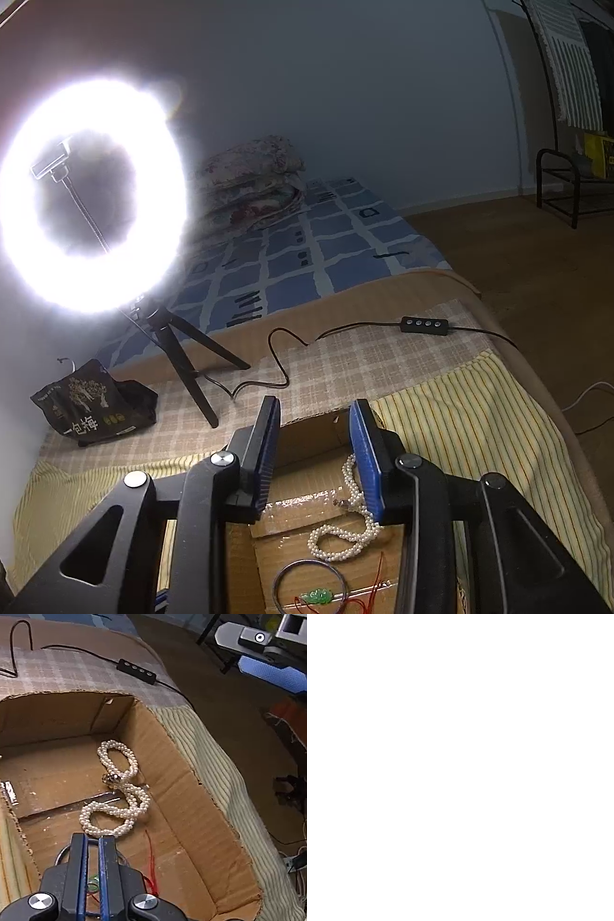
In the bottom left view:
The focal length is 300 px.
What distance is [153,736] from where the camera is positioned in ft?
1.046

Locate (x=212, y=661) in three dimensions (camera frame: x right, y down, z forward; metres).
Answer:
(0.408, -0.680, 1.836)

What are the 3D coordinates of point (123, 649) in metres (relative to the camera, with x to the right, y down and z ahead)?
(-0.051, -0.226, 0.539)

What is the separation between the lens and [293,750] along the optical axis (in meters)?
1.559

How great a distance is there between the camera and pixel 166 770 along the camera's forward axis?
1.028ft

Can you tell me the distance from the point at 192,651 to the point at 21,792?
5.768 feet

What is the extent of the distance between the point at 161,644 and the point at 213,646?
53.7cm

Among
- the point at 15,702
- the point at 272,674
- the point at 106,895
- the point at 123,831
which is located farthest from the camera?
the point at 123,831

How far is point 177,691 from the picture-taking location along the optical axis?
0.517 metres

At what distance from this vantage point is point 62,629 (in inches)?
18.90

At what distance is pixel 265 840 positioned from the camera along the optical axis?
40.0 centimetres

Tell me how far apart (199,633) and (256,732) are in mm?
1064

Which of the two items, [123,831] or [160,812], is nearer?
[123,831]

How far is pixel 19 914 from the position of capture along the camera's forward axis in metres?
0.066

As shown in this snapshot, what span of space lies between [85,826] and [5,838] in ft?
0.238

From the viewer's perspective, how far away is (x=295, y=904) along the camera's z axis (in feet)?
1.198

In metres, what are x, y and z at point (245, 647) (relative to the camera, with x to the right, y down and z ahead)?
(0.059, -0.072, 0.166)

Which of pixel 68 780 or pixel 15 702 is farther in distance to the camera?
pixel 68 780

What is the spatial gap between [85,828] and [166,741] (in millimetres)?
122

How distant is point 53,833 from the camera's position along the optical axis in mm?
240

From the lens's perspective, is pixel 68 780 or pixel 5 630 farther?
pixel 5 630

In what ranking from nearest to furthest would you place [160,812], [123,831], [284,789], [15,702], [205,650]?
[15,702] → [123,831] → [160,812] → [284,789] → [205,650]

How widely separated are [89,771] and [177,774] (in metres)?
0.090
